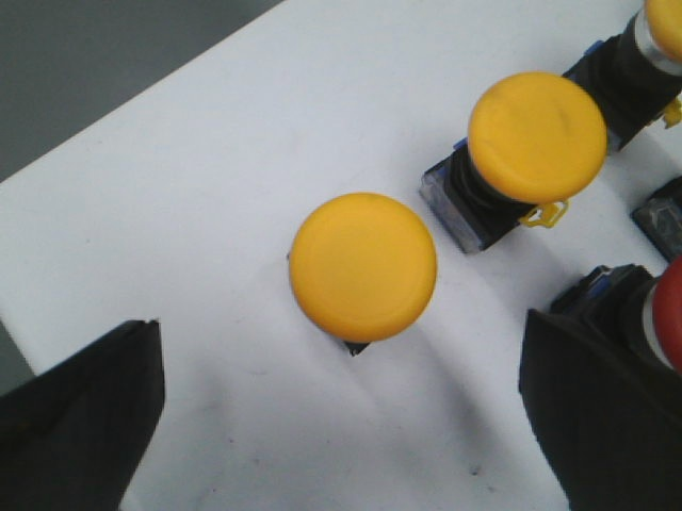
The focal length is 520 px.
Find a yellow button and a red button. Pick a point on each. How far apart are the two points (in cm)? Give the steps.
Yellow button: pixel (363, 267), depth ≈ 13.0 cm
Red button: pixel (667, 326), depth ≈ 13.1 cm
Offset in the image plane ≈ 7.7 cm
Depth offset = 13.1 − 13.0 = 0.1 cm
Straight-line distance = √(offset in the image plane² + depth offset²) = √(7.7² + 0.1²) = 7.7 cm
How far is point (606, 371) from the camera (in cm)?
7.9
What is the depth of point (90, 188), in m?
0.21
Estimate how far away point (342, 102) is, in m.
0.22
